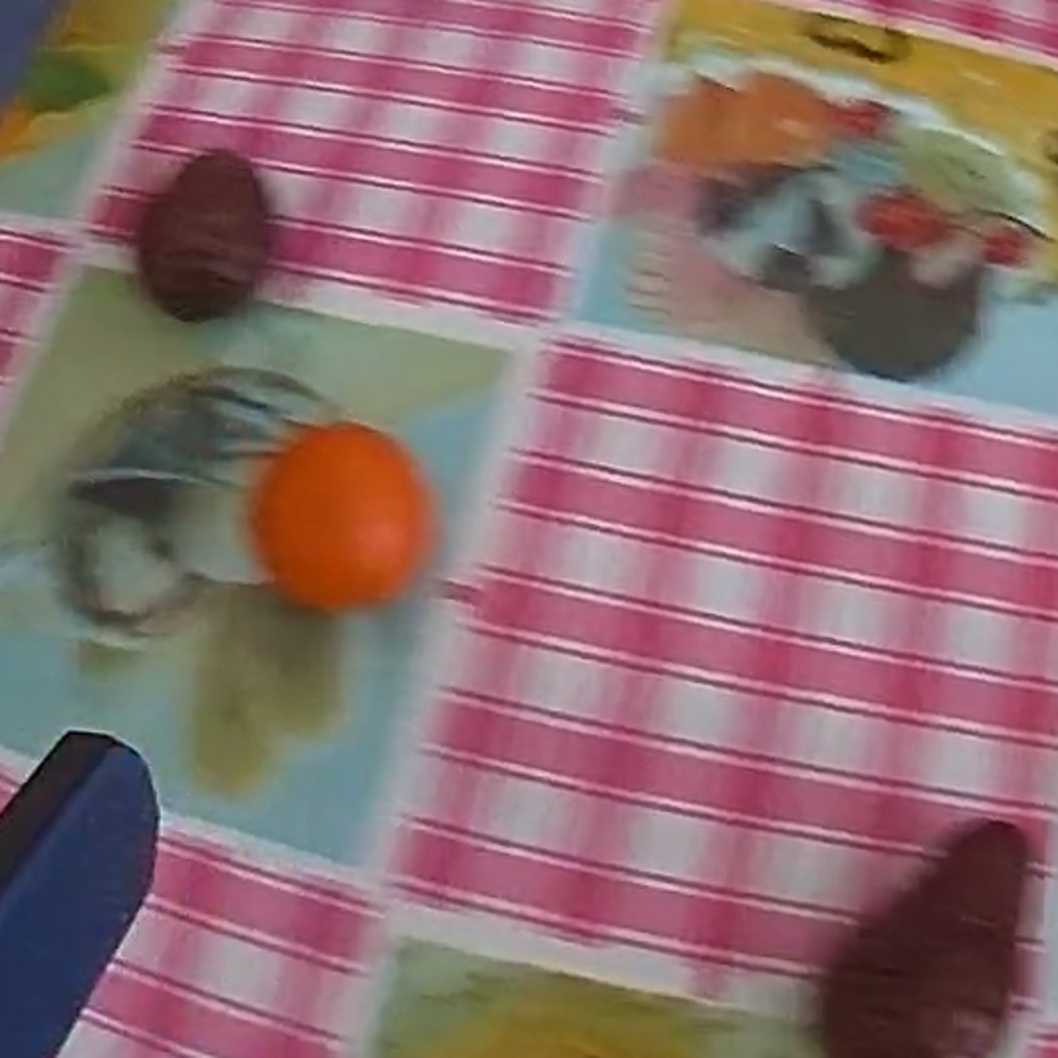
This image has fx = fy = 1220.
As the crow flies, the checked tablecloth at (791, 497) to the orange at (342, 515) is 9.1 cm.
Measured from the camera, the farther of the checked tablecloth and the orange is the checked tablecloth.
Edge to edge, the orange spans 3.6 cm.
In camera coordinates, the dark avocado has a depth of 24.3 cm.
